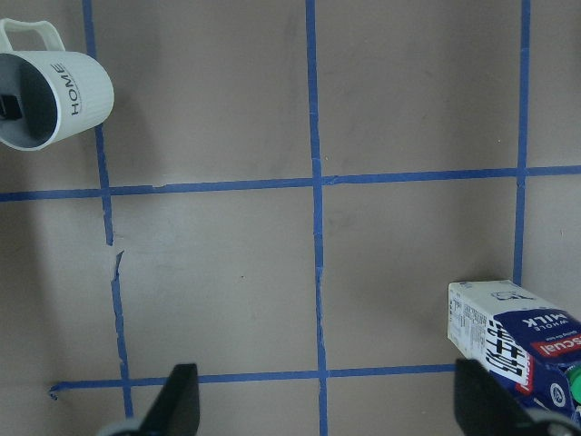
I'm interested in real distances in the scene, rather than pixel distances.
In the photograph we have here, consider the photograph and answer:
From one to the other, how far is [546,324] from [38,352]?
561 millimetres

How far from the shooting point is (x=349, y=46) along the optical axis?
1.522 ft

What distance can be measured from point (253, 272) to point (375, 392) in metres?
0.216

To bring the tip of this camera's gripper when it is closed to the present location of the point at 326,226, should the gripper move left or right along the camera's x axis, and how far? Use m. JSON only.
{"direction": "right", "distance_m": 0.028}

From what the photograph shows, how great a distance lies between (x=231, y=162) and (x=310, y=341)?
9.28 inches

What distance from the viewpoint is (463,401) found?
0.452 ft

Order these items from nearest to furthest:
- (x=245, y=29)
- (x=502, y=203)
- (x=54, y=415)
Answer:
1. (x=245, y=29)
2. (x=502, y=203)
3. (x=54, y=415)

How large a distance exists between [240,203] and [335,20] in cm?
22.8

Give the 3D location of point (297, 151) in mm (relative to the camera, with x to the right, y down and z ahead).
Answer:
(6, -76, 482)

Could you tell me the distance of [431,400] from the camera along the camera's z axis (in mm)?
532

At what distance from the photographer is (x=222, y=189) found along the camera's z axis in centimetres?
48.8

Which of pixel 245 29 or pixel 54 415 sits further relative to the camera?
pixel 54 415

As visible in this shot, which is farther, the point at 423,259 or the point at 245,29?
the point at 423,259

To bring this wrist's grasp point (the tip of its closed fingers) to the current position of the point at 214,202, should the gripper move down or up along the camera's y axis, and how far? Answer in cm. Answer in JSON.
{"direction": "up", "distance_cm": 7.6}

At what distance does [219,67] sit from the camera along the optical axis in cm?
46.6

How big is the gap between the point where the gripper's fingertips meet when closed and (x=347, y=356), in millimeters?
383

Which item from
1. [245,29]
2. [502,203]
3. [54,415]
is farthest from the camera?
[54,415]

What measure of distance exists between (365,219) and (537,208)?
203mm

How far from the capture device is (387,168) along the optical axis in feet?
1.593

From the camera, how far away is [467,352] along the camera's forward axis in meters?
0.460

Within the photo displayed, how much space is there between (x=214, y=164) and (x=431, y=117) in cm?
25.2

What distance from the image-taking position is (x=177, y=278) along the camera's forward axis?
1.653 feet

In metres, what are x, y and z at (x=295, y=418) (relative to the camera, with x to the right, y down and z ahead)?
(0.004, 0.253, 0.534)

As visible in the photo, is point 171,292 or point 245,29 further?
point 171,292

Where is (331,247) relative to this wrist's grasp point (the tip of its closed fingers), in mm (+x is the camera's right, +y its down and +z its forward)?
(35, -23, 340)

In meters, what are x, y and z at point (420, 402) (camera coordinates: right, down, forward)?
(0.162, 0.233, 0.532)

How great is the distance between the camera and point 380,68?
18.43 inches
